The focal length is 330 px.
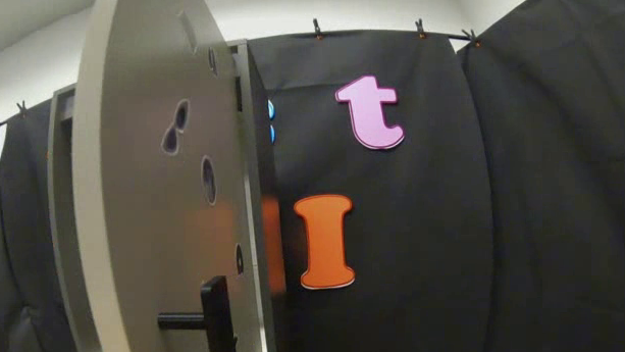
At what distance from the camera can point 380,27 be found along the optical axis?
108.7cm

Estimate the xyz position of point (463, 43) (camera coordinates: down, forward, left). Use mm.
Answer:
(-578, 1012, -529)

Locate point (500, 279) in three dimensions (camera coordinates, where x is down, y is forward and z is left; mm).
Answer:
(306, 847, -574)

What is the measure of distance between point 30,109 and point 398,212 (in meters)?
1.462

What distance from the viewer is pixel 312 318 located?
852mm

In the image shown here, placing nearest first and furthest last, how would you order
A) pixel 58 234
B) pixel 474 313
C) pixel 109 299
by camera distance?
pixel 109 299
pixel 58 234
pixel 474 313

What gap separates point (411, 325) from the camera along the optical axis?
84.0cm

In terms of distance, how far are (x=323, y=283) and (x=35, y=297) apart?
1.021 meters

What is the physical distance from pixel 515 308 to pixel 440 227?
37.4 cm

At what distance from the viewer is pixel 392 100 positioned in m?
0.976

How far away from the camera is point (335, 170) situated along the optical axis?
3.075 ft

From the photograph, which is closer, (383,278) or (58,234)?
(58,234)

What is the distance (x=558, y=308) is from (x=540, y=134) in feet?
1.868

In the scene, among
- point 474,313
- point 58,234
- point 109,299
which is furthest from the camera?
point 474,313

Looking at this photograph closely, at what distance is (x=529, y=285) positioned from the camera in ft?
2.575

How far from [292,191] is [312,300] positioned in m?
0.354

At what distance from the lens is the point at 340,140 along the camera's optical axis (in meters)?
0.954

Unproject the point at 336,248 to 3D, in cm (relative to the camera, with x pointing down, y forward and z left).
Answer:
(22.4, 89.1, -6.9)

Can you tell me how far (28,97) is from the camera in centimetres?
108.5

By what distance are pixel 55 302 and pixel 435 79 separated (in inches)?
59.60

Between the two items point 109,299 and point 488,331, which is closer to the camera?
point 109,299

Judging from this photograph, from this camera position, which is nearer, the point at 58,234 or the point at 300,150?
the point at 58,234

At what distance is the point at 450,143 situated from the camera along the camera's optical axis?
0.934 m
